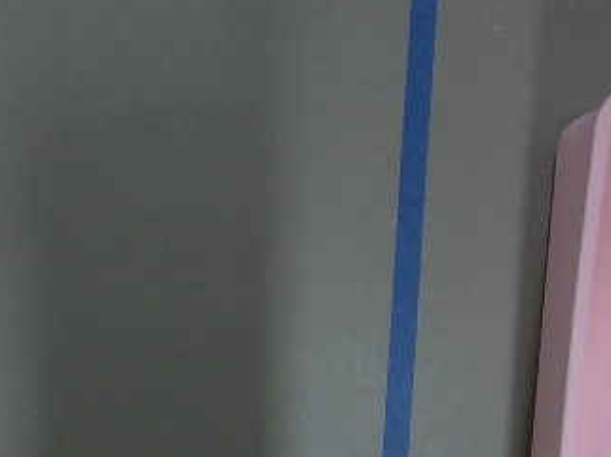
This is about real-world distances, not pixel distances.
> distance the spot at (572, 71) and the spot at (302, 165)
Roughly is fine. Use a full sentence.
The 3D distance between the spot at (572, 71) and the spot at (302, 165) comes to 4 inches.
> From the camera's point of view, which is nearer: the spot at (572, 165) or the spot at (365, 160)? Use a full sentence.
Measured from the camera, the closer of the spot at (572, 165) and the spot at (365, 160) is the spot at (572, 165).
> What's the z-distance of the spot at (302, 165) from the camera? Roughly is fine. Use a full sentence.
From the lens, the spot at (302, 165) is about 13 inches away.
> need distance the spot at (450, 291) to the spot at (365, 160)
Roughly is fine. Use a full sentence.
The spot at (450, 291) and the spot at (365, 160) are 2 inches apart.
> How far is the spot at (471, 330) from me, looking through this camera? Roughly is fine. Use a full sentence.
The z-distance from the camera to the spot at (471, 330) is 13 inches.
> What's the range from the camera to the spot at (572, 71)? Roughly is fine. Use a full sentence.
From where the picture was taken, the spot at (572, 71) is about 12 inches away.
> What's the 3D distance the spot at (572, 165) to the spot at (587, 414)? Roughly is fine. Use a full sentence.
The distance of the spot at (572, 165) from the spot at (587, 414) is about 4 inches.
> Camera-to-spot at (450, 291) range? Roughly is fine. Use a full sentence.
From where the picture was taken, the spot at (450, 291) is about 13 inches away.
